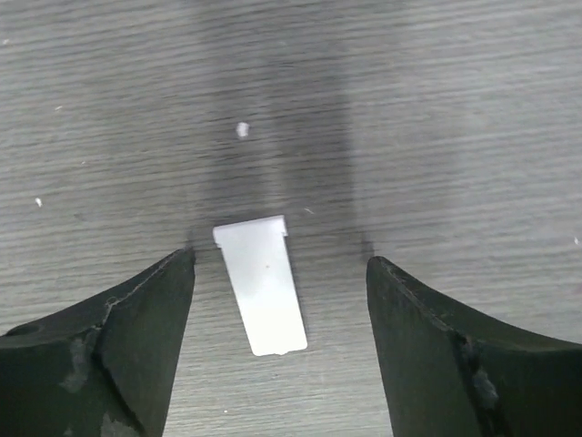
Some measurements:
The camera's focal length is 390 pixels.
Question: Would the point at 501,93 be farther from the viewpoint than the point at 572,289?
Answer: nope

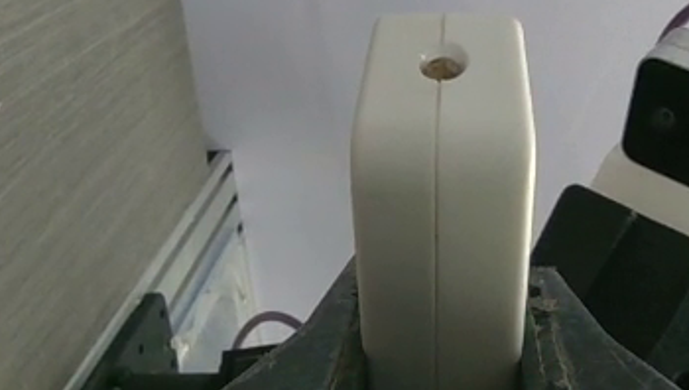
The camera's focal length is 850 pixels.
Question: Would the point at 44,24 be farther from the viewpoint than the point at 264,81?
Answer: nope

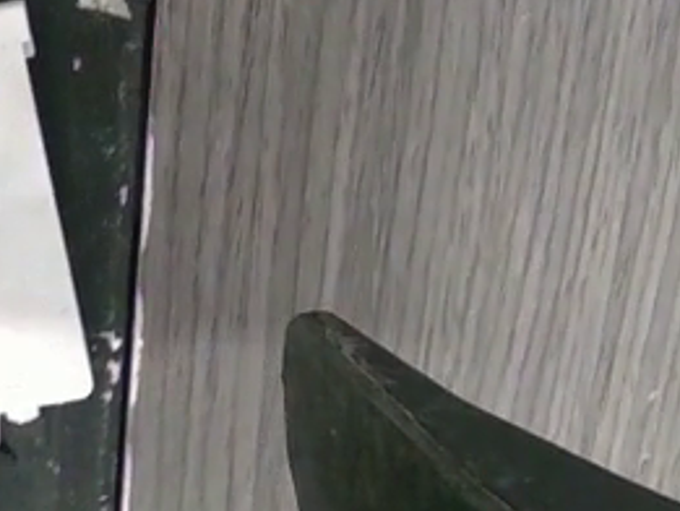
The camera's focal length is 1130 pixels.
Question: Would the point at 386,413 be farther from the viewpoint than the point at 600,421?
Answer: nope

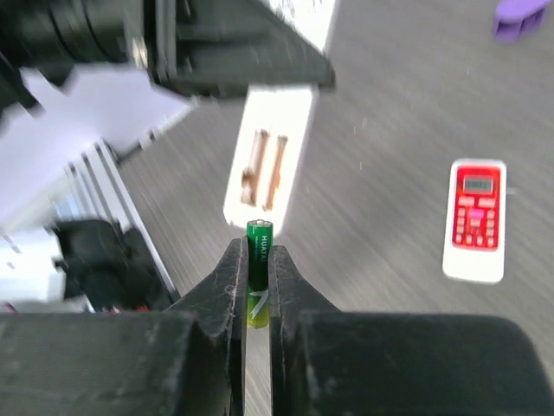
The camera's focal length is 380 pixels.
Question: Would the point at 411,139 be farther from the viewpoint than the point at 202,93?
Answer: yep

